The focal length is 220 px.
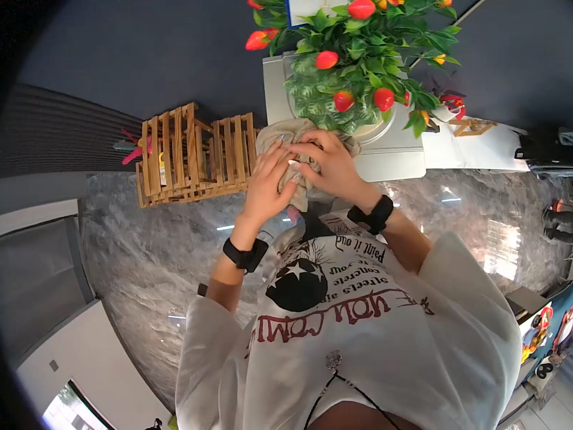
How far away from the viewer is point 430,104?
0.593 ft

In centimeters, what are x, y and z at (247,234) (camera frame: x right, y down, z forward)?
(-7.2, 3.4, 39.9)

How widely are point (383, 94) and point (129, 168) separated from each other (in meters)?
1.16

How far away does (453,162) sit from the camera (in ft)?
2.49

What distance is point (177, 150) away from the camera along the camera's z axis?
0.57m

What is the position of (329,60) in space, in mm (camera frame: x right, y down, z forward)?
(38, -167, 191)

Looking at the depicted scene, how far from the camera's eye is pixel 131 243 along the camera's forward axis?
1.48m

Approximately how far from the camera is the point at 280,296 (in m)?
0.26

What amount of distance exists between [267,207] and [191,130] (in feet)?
1.20

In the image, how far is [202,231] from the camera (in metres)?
1.40

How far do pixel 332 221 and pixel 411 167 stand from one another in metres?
0.20

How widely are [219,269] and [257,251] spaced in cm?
8.8

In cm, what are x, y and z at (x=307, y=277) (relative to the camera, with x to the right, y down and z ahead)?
(2.7, 8.4, 29.0)

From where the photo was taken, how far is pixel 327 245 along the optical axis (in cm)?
34.5

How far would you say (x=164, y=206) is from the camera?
1334mm

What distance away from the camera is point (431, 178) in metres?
1.27
